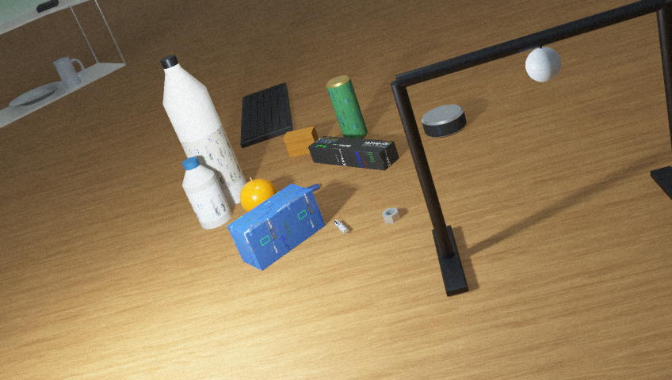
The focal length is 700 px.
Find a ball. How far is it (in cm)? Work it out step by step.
Location: (543, 64)
Edges: (531, 52), (555, 76)
Size in pixels = √((555 − 531)² + (76 − 52)²) = 34 px
Actual size ≈ 4.2 cm
Distance = focal length × actual size ÷ size in pixels = 700 × 4.2 ÷ 34 = 86.5 cm
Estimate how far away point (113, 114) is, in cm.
232.3
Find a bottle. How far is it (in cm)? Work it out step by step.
Location: (200, 127)
Edges: (166, 56), (234, 204)
Size in pixels = √((234 − 166)² + (204 − 56)²) = 163 px
Actual size ≈ 31.6 cm
Distance = focal length × actual size ÷ size in pixels = 700 × 31.6 ÷ 163 = 135.7 cm
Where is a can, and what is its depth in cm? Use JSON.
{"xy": [346, 107], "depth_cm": 145.4}
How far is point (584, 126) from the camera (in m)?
1.232
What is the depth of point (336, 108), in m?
1.463
